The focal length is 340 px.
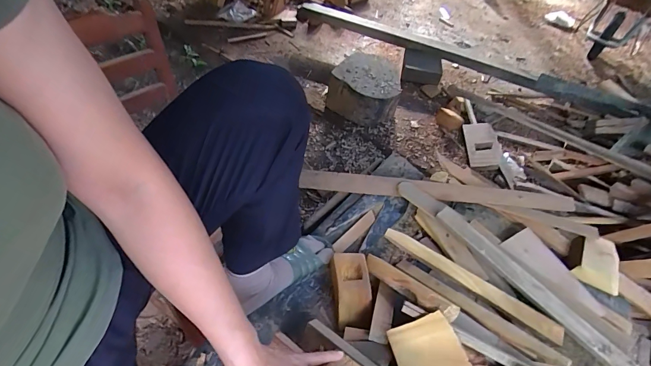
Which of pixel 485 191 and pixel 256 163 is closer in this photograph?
pixel 256 163

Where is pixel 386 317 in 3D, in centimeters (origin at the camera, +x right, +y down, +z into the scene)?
(10.8, 23.9, 60.5)

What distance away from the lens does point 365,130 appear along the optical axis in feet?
6.058

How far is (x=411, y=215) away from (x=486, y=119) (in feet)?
4.741

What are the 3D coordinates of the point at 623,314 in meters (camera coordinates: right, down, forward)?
(0.633, 0.279, 0.722)

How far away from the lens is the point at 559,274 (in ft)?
2.419

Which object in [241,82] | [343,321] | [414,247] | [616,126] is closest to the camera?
[241,82]

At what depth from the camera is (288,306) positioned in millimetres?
659

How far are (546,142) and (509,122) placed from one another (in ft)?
0.716

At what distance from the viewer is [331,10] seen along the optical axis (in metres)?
2.292

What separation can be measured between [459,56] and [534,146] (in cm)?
77.9

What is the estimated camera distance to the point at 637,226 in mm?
1249

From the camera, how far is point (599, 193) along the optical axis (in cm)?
147.8

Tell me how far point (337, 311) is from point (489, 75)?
6.997ft

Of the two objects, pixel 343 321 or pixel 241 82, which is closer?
pixel 241 82

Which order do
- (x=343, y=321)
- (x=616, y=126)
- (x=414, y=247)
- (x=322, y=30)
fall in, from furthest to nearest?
(x=322, y=30)
(x=616, y=126)
(x=414, y=247)
(x=343, y=321)

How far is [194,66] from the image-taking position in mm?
2106

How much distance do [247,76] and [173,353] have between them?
1.138m

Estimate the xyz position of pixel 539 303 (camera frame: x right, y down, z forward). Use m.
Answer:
(0.412, 0.232, 0.656)

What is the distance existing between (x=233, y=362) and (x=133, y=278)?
0.142 metres

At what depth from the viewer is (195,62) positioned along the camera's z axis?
2.105 meters

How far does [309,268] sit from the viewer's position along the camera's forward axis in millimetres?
663

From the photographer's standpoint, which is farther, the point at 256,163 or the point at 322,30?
the point at 322,30
